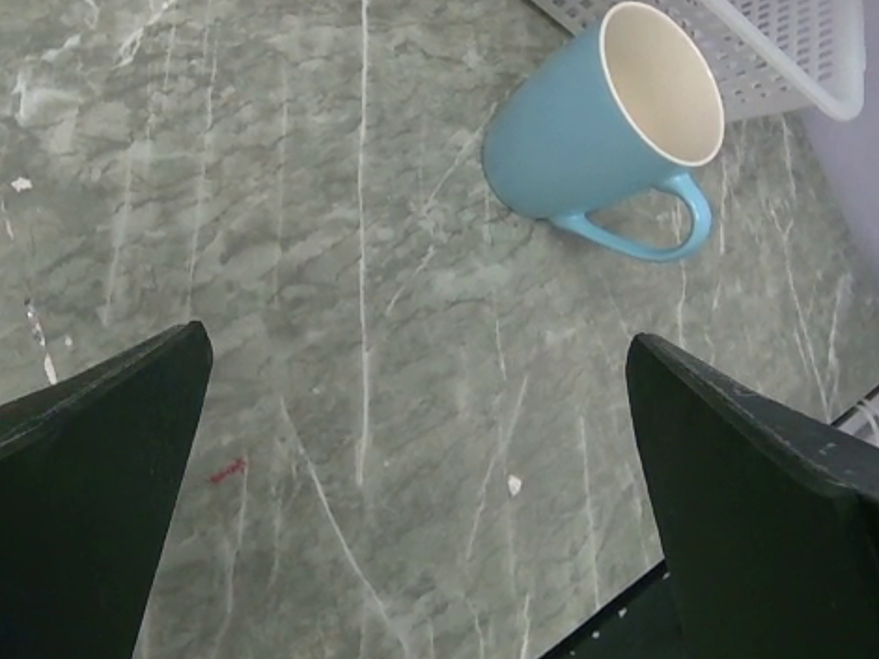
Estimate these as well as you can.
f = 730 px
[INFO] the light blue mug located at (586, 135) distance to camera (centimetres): 33
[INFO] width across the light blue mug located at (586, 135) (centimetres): 9
